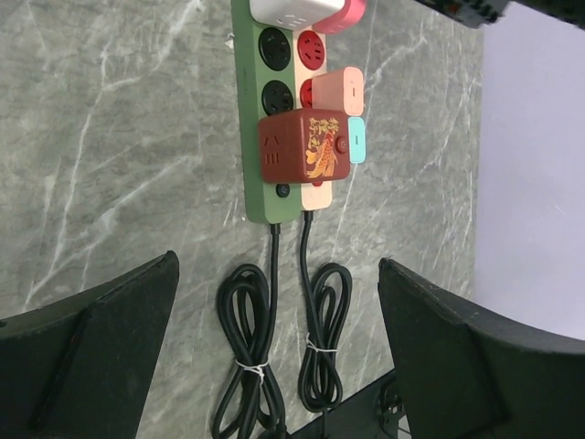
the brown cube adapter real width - 7 cm
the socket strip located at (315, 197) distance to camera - 37 cm
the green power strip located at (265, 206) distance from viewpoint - 32 cm
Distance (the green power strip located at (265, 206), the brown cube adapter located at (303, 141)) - 8 cm
